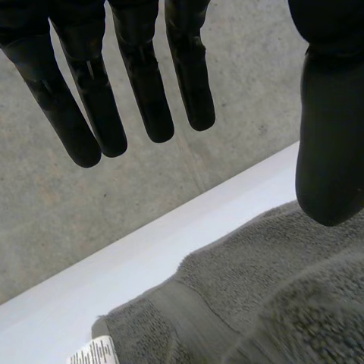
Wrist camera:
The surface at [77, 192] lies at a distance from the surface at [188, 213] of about 9.4 in.
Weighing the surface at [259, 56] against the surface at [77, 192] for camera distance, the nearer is the surface at [77, 192].
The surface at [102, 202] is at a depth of 25.1 in.
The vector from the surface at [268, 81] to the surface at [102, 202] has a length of 20.0 in.
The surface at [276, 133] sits 30.4 in from the camera.
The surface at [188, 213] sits 23.9 in from the camera.
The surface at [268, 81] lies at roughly 29.9 in from the camera.
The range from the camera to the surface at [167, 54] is 26.5 in.
